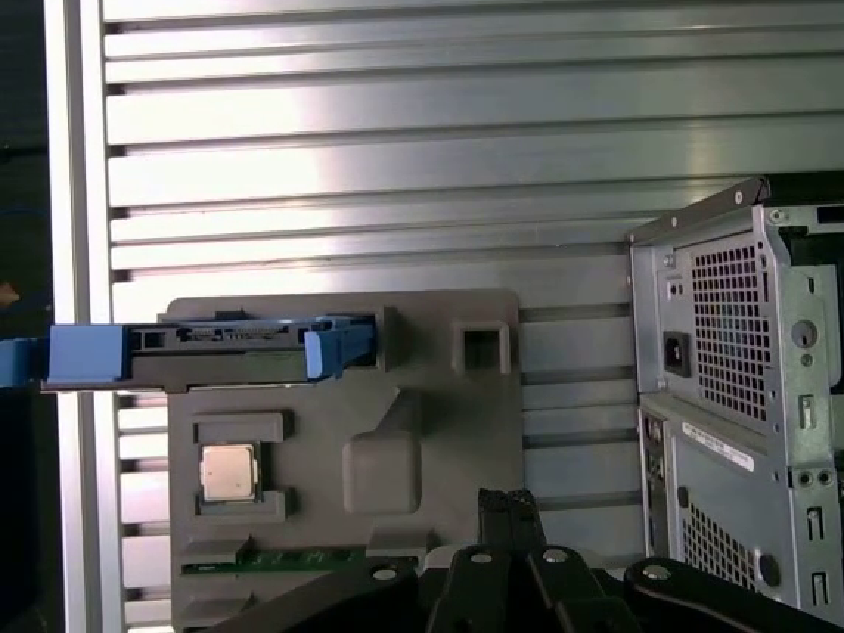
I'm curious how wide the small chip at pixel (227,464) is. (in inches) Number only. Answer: 1.3
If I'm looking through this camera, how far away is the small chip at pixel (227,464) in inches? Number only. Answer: 13.4
